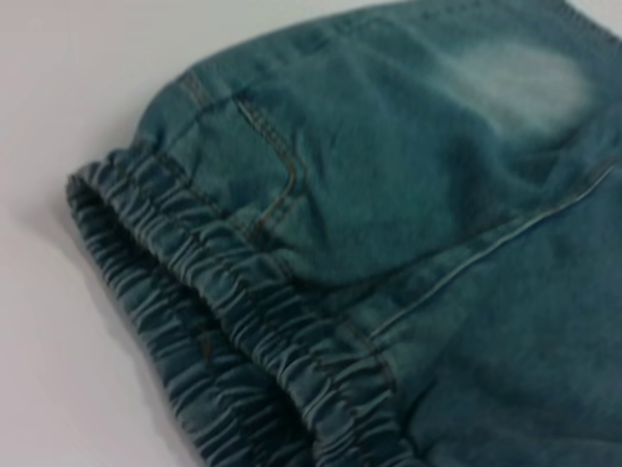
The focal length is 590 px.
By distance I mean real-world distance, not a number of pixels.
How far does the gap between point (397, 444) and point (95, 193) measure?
17.9 cm

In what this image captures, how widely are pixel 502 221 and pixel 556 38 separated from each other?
24.3 centimetres

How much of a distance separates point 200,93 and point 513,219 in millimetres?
194

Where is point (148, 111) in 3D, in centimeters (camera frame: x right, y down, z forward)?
(-8.5, -6.8, 32.3)

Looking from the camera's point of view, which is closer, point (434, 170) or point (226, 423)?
point (226, 423)

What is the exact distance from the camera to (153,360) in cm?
25.0

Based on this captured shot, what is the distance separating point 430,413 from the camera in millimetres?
266

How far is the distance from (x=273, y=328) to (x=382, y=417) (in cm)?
5.9

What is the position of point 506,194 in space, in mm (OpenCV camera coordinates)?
(121, -25, 357)

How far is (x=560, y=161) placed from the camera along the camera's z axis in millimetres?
387

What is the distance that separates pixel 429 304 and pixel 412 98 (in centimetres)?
15.8

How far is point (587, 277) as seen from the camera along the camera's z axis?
333 millimetres

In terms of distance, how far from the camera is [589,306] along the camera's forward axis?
0.321 m

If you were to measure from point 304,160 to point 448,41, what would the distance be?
7.51 inches

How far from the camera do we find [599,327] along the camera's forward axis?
1.031 ft

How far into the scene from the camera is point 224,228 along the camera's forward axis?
0.287 meters

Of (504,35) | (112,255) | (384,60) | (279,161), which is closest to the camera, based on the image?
(112,255)

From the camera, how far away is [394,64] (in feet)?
1.335

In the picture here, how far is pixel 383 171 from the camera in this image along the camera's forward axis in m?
0.346

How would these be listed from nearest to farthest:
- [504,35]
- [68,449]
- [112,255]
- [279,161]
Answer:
[68,449] → [112,255] → [279,161] → [504,35]

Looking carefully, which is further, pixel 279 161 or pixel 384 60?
pixel 384 60

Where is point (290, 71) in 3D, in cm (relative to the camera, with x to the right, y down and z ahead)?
(-0.9, -10.3, 37.1)

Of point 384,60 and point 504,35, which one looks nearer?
point 384,60
